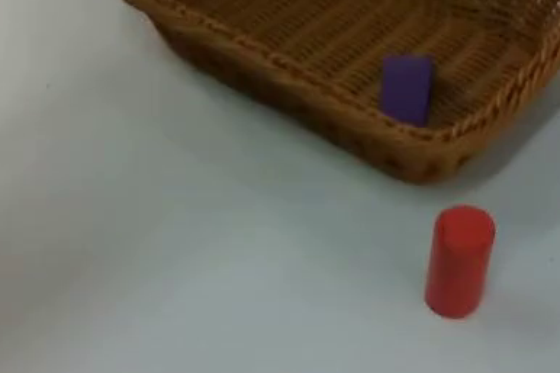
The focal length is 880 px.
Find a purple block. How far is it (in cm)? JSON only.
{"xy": [408, 73], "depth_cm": 53.4}
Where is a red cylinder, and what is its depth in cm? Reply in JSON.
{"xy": [463, 232], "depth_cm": 42.4}
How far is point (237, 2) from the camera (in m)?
0.643
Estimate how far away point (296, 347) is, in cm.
45.8
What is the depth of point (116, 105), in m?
0.592
